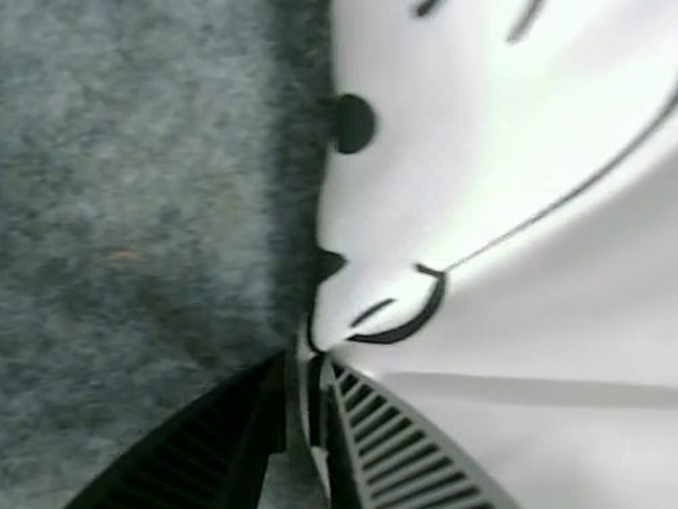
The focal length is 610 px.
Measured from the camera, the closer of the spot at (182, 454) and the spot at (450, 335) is the spot at (182, 454).
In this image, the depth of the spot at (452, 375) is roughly 12.2 cm.
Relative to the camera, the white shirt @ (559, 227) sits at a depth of 12.0 cm.
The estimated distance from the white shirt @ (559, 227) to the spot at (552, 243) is 0.3 cm.
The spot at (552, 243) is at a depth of 12.0 cm.
